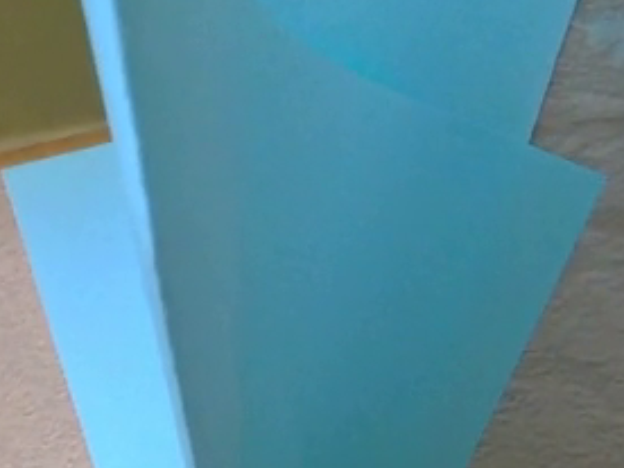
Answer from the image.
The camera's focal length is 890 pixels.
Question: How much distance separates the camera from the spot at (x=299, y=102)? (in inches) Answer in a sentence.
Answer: In this image, the depth of the spot at (x=299, y=102) is roughly 4.0 inches.

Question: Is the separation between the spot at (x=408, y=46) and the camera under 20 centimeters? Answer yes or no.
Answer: Yes.

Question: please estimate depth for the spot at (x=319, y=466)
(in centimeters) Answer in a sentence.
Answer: The range from the camera to the spot at (x=319, y=466) is 9.7 centimeters.

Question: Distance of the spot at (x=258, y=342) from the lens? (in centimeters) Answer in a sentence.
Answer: The spot at (x=258, y=342) sits 10.1 centimeters from the camera.

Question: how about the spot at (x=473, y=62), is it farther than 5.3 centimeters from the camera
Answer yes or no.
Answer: Yes.

